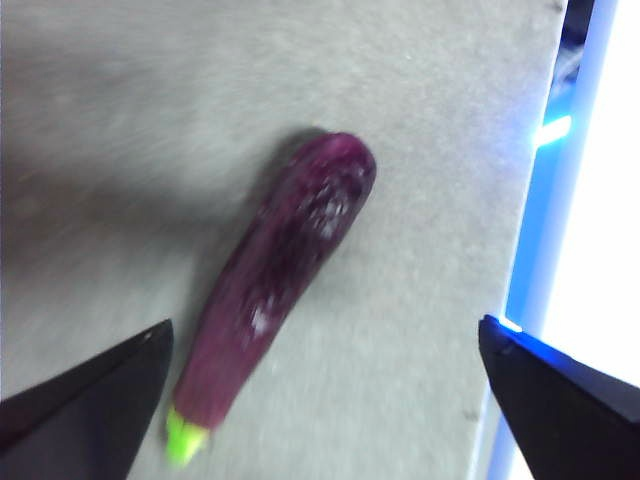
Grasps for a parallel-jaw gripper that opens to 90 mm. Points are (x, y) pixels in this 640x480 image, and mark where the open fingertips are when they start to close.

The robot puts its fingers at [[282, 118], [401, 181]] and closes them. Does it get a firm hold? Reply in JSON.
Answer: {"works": false, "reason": "off_balance"}

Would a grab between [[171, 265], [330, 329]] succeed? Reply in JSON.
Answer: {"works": true}

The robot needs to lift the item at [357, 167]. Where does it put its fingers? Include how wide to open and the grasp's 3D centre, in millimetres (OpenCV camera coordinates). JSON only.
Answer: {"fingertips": [[201, 260], [307, 320]], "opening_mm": 59, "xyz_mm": [-35, 24, 220]}

